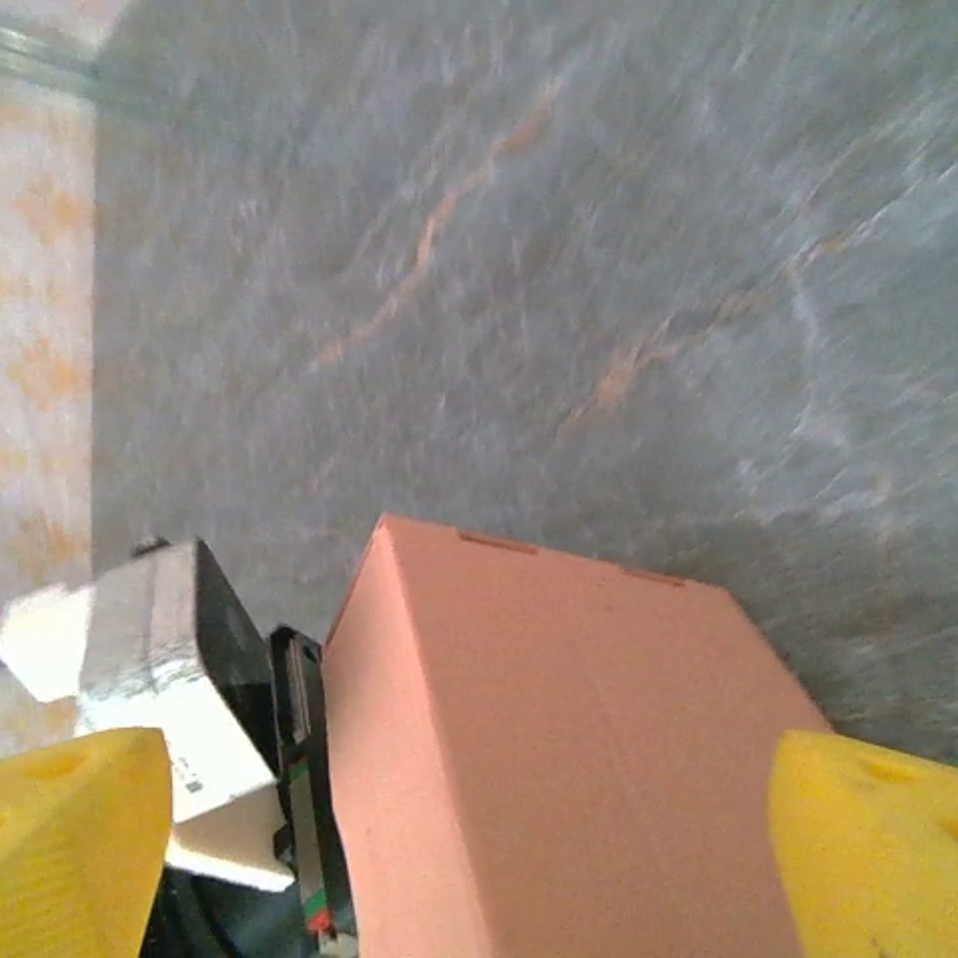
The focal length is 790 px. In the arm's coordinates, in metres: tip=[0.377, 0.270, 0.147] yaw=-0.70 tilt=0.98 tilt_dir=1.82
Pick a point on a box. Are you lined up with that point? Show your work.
Box: at (562, 758)
Going straight down, the gripper lands at: (913, 645)
Gap right in the image: about -0.017 m
Gap up in the image: about -0.009 m
Image right, in the arm's axes = (cos(yaw), sin(yaw)) = (cos(-0.70), sin(-0.70)) = (0.765, -0.644)
Image up, in the arm's axes = (-sin(yaw), cos(yaw)) = (0.644, 0.765)
Move = gap right * image right + gap up * image up = -0.017 * (0.765, -0.644) + (-0.009) * (0.644, 0.765) = (-0.019, 0.004) m
Goal = tip + move = (0.377, 0.270) + (-0.019, 0.004) = (0.358, 0.274) m
Length of the move = sqrt((-0.019)^2 + 0.004^2) = 0.019 m
Lined up (within 0.02 m)? 0.019 < 0.02, so yes
